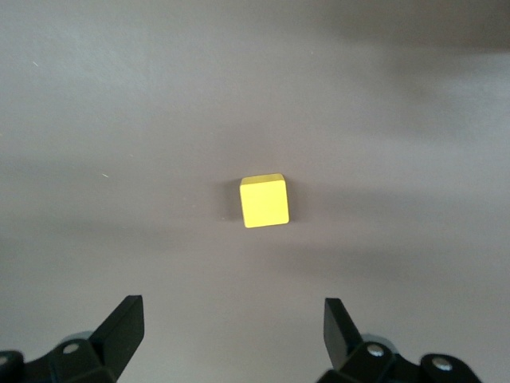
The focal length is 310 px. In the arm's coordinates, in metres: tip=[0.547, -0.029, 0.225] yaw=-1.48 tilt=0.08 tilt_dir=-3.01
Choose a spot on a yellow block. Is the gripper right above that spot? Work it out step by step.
Yellow block: pixel (264, 201)
Spot straight below the gripper: (245, 215)
Offset right in the picture: about 0.022 m
Offset up in the picture: about 0.016 m
Picture right, in the arm's axes = (cos(yaw), sin(yaw)) = (cos(-1.48), sin(-1.48)) = (0.091, -0.996)
Picture up, in the arm's axes = (-sin(yaw), cos(yaw)) = (0.996, 0.091)
Move = offset right * picture right + offset up * picture up = 0.022 * (0.091, -0.996) + 0.016 * (0.996, 0.091) = (0.018, -0.020) m
New position = tip + move = (0.547, -0.029) + (0.018, -0.020) = (0.565, -0.049) m
Distance to move = sqrt(0.018^2 + (-0.020)^2) = 0.027 m
Lined up (within 0.02 m)? 0.027 >= 0.02, so no
